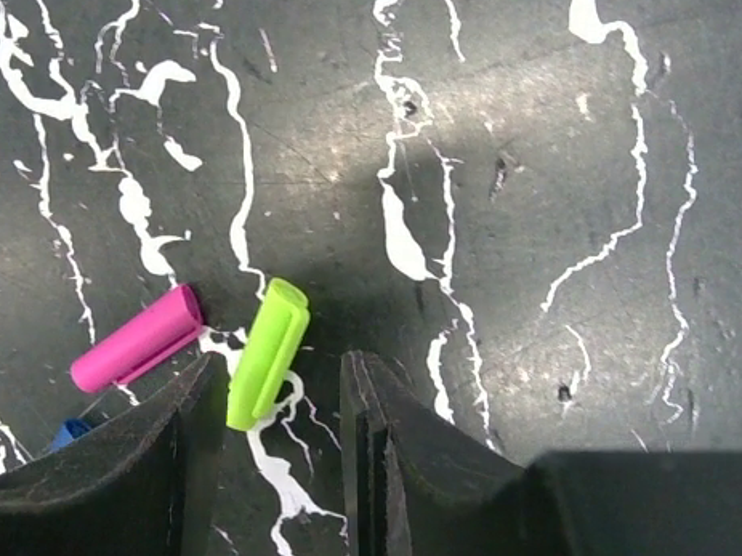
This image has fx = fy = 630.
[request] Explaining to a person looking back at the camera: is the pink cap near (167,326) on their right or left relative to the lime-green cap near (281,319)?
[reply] right
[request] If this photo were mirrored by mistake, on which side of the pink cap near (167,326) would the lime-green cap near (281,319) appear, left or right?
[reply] left
